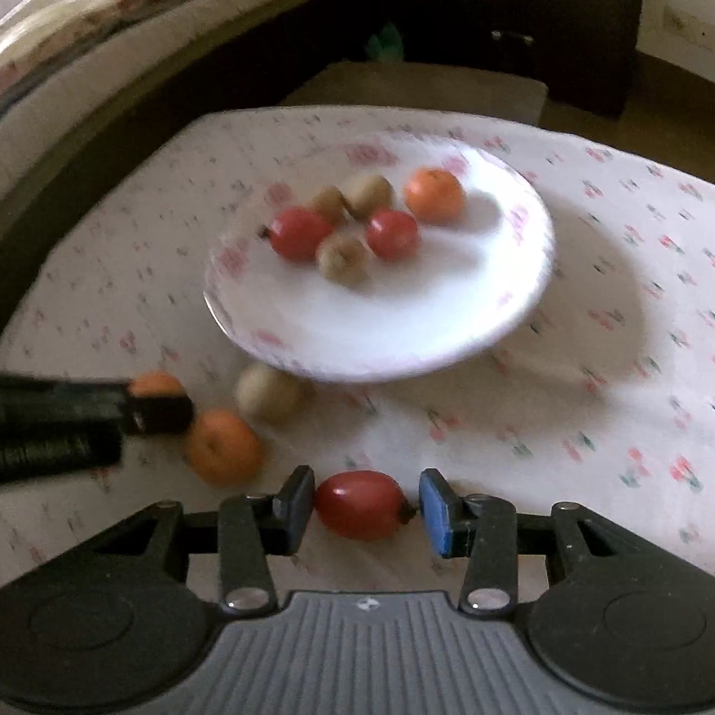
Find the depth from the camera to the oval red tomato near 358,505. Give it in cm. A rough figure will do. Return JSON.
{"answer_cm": 13}
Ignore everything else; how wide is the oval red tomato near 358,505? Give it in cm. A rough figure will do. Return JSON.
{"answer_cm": 3}
